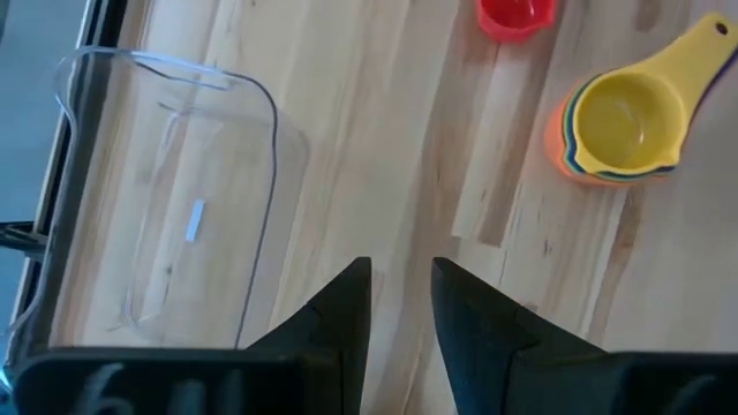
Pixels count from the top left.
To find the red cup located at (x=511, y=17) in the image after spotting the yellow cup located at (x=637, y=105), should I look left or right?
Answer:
left
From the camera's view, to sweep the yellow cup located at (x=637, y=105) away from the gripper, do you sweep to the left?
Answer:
no
